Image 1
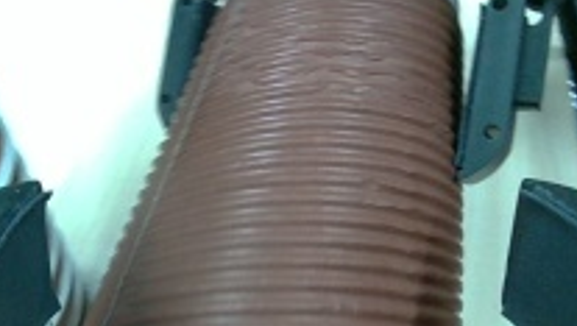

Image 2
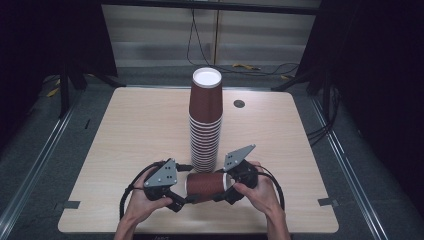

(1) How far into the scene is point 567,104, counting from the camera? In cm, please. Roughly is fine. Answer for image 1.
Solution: 32 centimetres
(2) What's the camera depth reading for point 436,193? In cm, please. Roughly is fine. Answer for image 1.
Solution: 12 centimetres
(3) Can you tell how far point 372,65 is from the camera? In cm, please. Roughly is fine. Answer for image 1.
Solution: 13 centimetres
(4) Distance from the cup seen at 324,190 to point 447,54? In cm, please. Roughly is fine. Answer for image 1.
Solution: 5 centimetres
